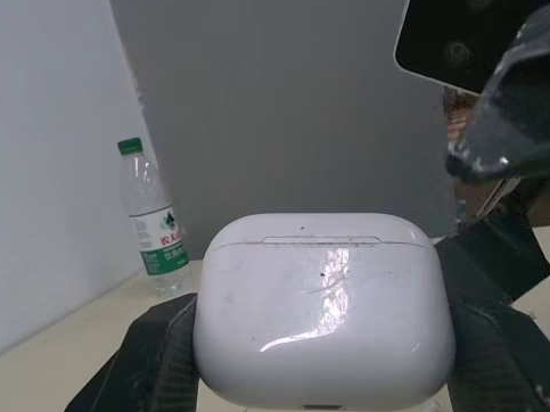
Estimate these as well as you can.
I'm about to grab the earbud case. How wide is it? 4.9 cm
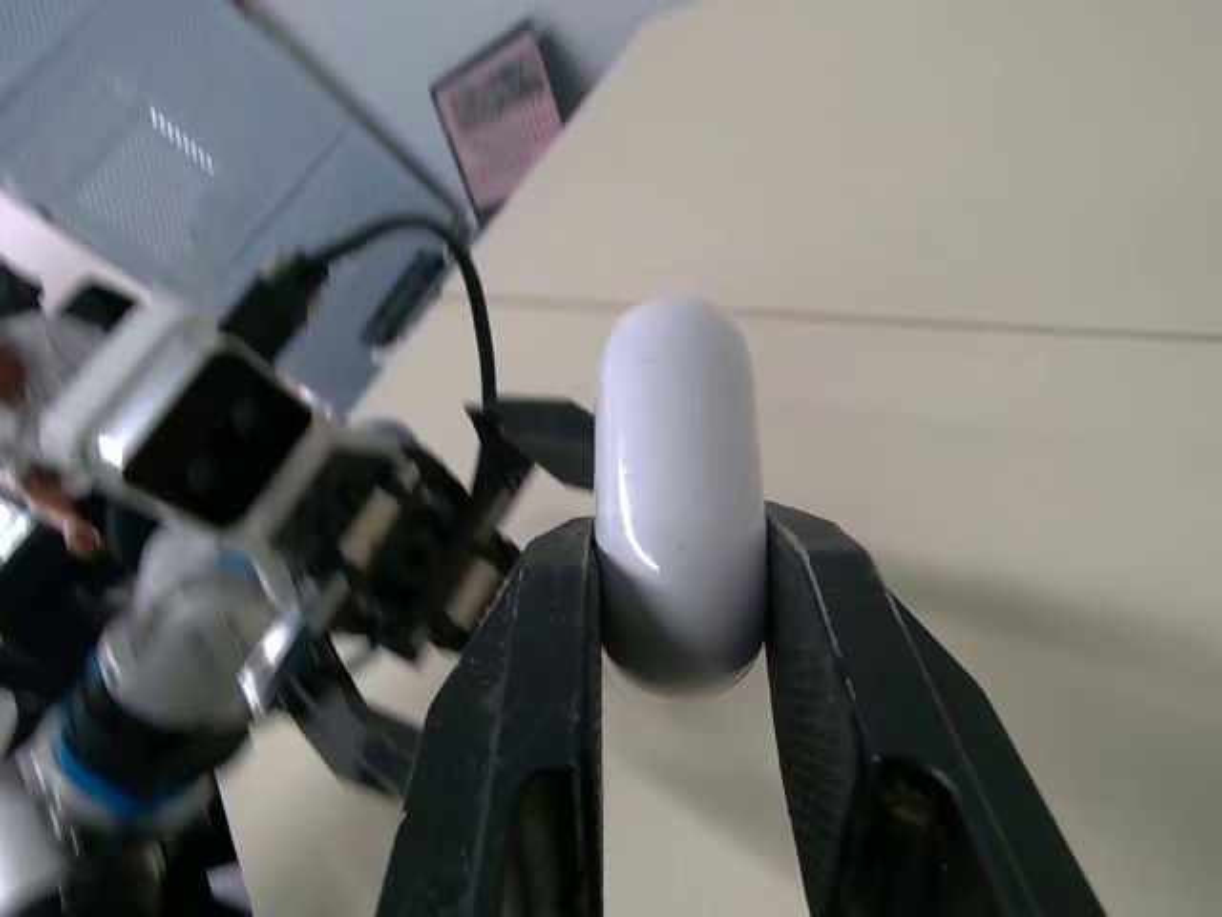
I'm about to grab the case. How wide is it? 2.0 cm
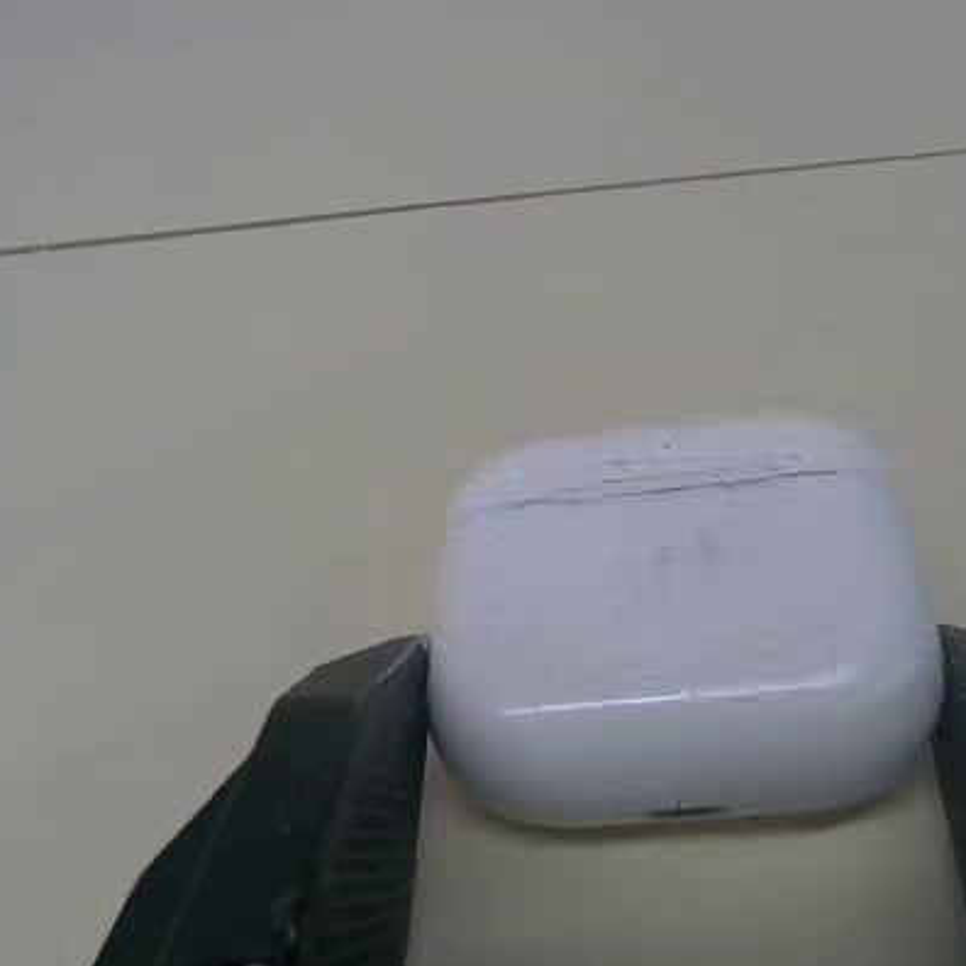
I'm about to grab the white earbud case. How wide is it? 4.7 cm
